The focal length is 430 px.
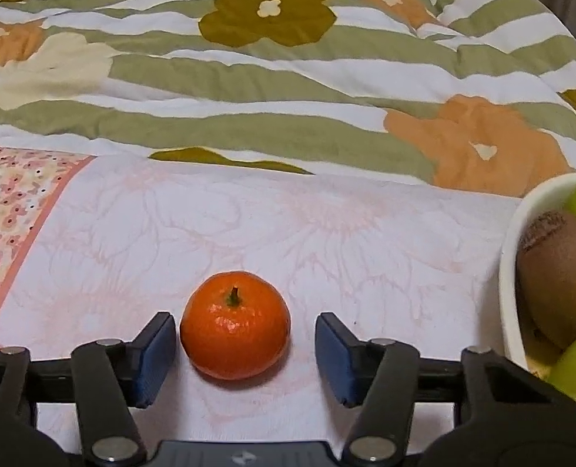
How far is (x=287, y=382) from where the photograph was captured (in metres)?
0.156

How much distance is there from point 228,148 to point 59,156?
12.26 inches

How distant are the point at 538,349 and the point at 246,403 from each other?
0.117 metres

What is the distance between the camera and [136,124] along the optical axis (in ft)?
1.912

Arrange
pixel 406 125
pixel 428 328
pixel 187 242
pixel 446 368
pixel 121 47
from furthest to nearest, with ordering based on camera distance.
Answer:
pixel 121 47 → pixel 406 125 → pixel 187 242 → pixel 428 328 → pixel 446 368

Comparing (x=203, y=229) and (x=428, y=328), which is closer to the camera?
(x=428, y=328)

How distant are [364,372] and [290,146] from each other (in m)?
0.460

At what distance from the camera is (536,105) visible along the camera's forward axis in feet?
1.979

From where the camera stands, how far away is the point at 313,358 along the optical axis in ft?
0.535

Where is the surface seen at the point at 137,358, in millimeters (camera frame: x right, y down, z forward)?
(-35, 30, 97)

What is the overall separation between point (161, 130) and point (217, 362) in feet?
1.607

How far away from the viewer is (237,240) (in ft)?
0.659

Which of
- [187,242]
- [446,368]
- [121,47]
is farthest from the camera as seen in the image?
[121,47]

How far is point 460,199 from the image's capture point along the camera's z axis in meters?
0.238

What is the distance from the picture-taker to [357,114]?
580 millimetres

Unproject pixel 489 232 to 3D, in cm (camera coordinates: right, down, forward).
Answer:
(10.5, 0.0, 21.2)

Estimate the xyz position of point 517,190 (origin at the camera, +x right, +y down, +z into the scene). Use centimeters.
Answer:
(29.8, -5.2, 51.0)

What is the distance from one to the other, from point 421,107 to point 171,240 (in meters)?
0.524

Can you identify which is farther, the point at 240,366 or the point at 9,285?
the point at 9,285

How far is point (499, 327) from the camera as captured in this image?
17.4 cm

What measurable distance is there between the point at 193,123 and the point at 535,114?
52.4cm

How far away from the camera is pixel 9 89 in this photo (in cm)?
61.8

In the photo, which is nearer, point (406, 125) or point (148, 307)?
point (148, 307)
